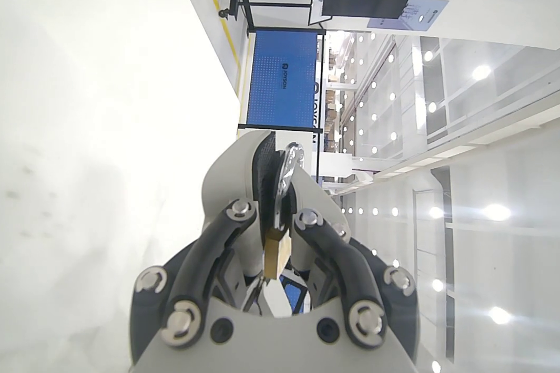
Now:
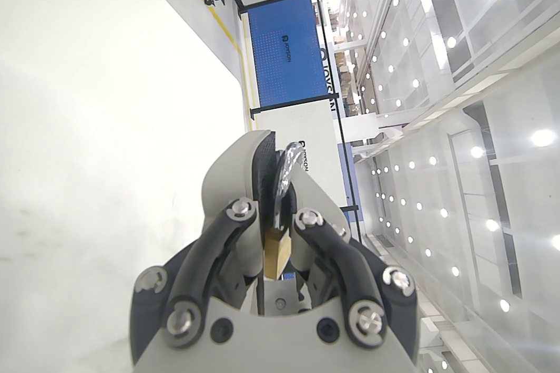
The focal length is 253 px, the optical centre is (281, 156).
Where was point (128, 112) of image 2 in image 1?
[149, 118]
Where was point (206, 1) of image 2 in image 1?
[221, 13]
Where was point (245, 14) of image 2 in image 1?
[253, 34]
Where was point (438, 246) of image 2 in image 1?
hidden
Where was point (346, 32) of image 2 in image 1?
[340, 74]
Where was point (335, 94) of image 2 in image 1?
[319, 129]
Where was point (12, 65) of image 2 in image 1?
[75, 64]
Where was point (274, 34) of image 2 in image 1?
[275, 60]
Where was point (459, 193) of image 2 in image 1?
[413, 247]
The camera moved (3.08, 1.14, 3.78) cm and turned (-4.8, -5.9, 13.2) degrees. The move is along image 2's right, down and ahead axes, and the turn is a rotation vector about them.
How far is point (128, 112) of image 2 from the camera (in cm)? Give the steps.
Match in image 1: (149, 118)
Lens distortion: small
Without the rotation = (149, 118) rotated by (4.8, 5.9, -13.2) degrees = (172, 126)
Shift in x = 172 - 128 = 44 px
Pixels from centre = 172 - 281 = -109 px
Depth = (focal length · move right - pixels from centre · move ahead) / shift = (253 · 3.08 - (-109) · 3.78) / 44 = (779.24 - (-412.02)) / 44 = 1191.26 / 44 = 27.1 cm
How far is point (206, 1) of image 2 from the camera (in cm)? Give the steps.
Match in image 1: (221, 13)
Lens distortion: small
Without the rotation = (221, 13) rotated by (4.8, 5.9, -13.2) degrees = (211, 3)
Shift in x = 211 - 206 = 5 px, too small to triangulate
Depth ≈ 226.2 cm
